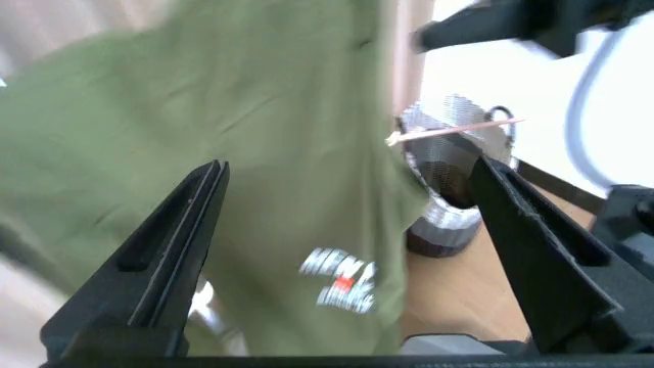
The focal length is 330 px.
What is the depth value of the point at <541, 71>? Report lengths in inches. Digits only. 48.3
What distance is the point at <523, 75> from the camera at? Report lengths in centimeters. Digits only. 128.6
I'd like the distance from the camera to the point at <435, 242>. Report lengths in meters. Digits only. 1.075
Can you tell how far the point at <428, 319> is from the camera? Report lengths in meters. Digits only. 1.047
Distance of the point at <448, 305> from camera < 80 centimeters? No.
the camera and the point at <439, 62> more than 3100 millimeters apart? No.
